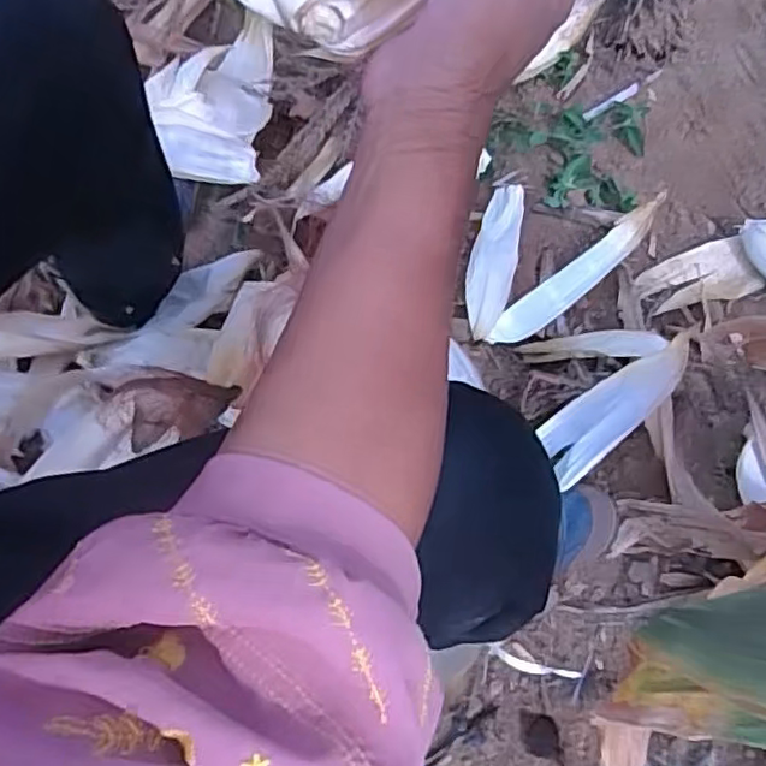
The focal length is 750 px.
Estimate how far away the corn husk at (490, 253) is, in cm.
84.1
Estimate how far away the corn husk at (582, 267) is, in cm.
82.1
